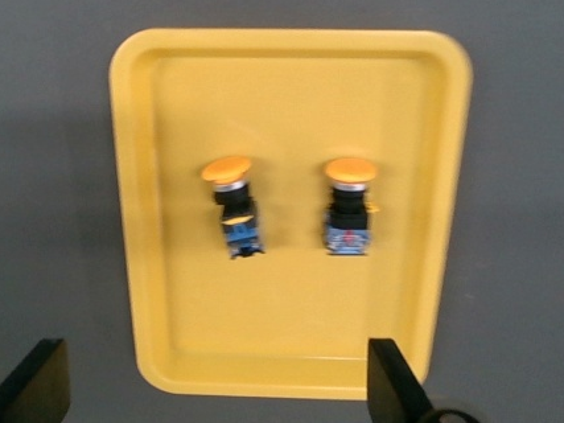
Please tell me the depth of the shallow yellow plastic tray located at (157, 241) as seen from the camera. [centimetres] approximately 45.2 cm
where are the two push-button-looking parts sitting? They're side by side in the yellow tray.
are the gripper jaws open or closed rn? They're open, with a wide gap between them.
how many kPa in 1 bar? 100 kPa
Camera-to-pixel (425, 384) range (centimetres)? approximately 52.9 cm
how far away is pixel (325, 183) from pixel (386, 103)
[centimetres] approximately 8.2 cm
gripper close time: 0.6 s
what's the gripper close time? 0.6 s
From the shallow yellow plastic tray located at (157, 241), how far is pixel (194, 181) (centimetres)? approximately 6.5 cm
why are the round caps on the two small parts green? They aren't green, the caps are orange.
